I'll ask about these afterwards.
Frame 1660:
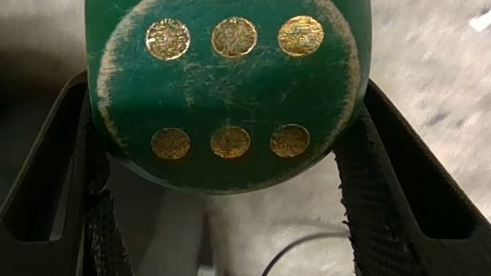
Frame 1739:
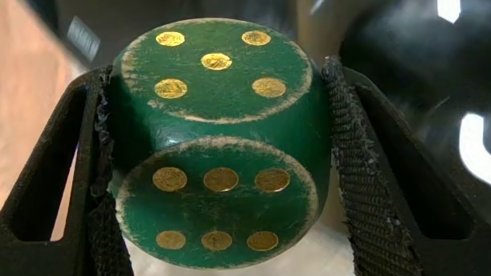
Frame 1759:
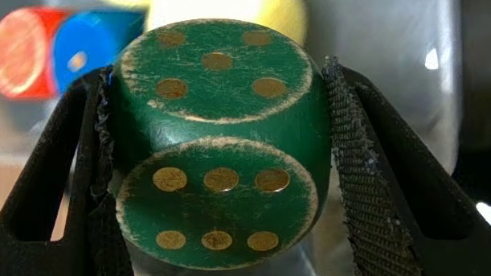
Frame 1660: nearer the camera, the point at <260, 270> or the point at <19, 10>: the point at <19, 10>
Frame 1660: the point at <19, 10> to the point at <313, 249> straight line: 45.8 cm
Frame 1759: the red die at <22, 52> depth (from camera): 25.7 cm
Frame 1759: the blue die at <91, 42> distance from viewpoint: 23.2 cm
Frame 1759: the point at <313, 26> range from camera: 24.0 cm
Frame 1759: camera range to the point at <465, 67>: 21.3 cm
